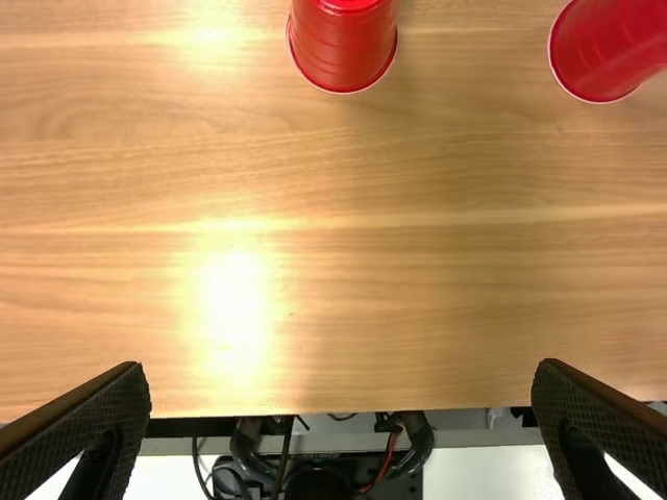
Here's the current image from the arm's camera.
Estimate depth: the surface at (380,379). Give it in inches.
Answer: 15.0 in
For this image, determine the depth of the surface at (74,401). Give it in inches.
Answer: 2.6 in
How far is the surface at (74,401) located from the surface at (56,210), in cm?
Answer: 36.1 cm
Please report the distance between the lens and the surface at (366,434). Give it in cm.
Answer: 40.6 cm
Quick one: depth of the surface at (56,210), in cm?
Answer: 35.8 cm
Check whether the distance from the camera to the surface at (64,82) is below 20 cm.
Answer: no
